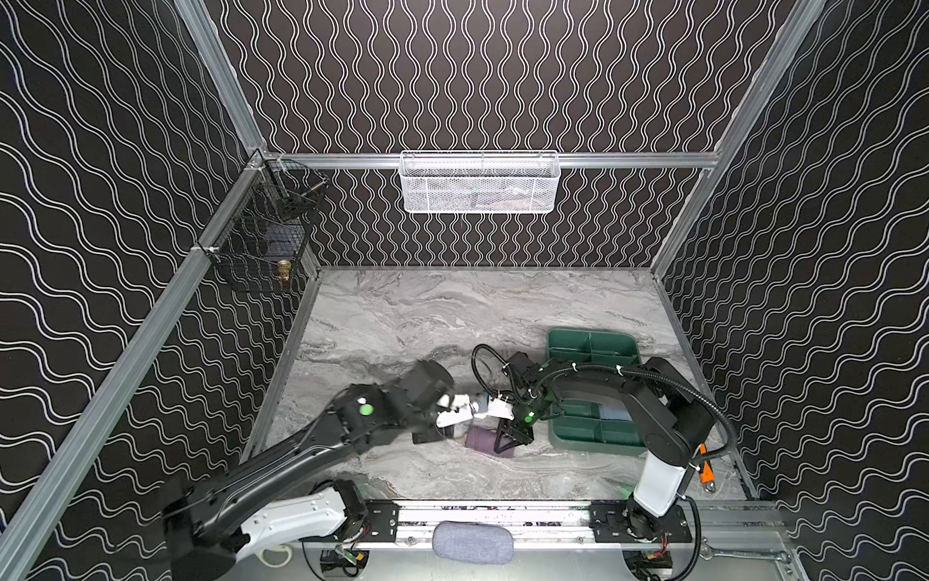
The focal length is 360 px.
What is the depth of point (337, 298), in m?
1.15
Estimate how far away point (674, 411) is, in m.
0.50
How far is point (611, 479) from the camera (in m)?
0.82
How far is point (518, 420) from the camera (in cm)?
79.1
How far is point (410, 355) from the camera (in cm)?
101.8
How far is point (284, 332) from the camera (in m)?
1.09
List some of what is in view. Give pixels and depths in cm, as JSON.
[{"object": "black wire basket", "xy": [261, 237], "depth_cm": 95.0}, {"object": "grey cloth pad", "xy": [461, 541], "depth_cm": 71.3}, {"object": "brass padlock", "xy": [283, 264], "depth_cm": 83.5}]
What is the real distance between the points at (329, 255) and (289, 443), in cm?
88.8
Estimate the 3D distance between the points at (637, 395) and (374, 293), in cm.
86.9
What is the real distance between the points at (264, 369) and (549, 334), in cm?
78.0
